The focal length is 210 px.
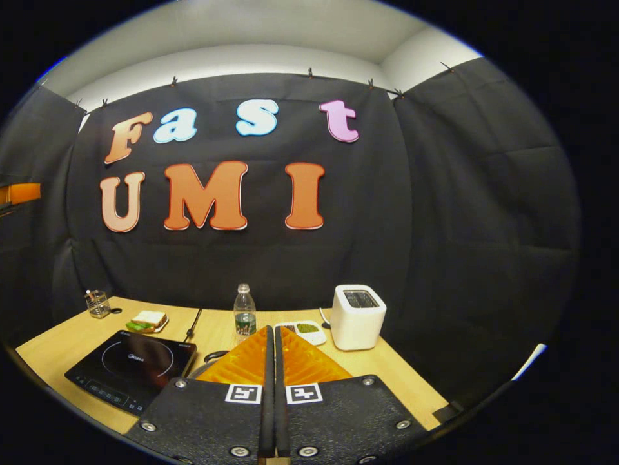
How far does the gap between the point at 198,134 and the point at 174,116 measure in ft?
0.665

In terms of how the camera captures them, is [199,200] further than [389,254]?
No

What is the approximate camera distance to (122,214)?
61.1cm

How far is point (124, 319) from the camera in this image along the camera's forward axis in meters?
0.448

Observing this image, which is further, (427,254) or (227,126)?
(427,254)

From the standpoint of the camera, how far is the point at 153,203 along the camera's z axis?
0.656m

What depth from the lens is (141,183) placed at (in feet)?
2.079

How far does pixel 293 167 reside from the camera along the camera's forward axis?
0.797 meters

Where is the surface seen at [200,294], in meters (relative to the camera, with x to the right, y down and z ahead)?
(-0.448, 0.299, 0.740)

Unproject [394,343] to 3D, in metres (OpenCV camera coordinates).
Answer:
(0.482, 0.642, 0.873)

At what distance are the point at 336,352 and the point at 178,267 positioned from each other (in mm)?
688

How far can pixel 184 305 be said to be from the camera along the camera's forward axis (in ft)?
2.356

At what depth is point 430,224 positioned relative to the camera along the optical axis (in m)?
0.825

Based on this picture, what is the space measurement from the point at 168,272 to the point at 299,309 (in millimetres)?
595

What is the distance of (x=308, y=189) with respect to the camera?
2.714 feet

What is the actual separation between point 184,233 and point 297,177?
0.520 m

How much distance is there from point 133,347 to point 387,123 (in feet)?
4.741

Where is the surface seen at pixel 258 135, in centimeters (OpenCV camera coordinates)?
(-19.1, -44.8, 73.9)

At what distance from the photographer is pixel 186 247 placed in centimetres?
70.8

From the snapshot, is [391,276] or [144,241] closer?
[144,241]

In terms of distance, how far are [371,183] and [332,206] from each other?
0.228m
